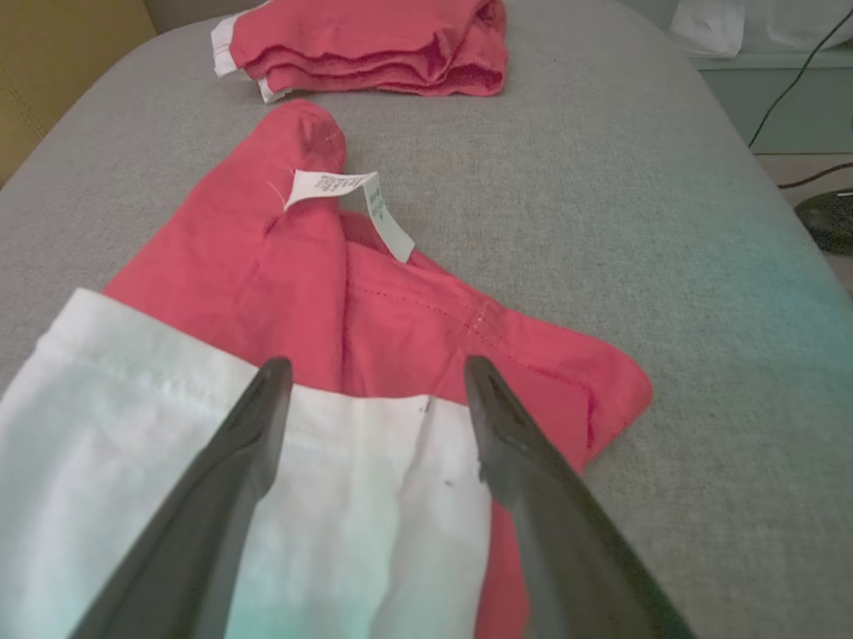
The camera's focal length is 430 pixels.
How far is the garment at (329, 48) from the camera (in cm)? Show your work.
Real size ≈ 17.4 cm
Endpoints: (213, 52), (504, 44)
Size in pixels = √((504 - 213)² + (52 - 44)²) = 291 px
Depth = focal length × real size / size in pixels = 430 × 17.4 / 291 = 25.7 cm
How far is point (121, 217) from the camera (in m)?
0.22
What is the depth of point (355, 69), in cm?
24.5
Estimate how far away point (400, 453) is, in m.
0.12
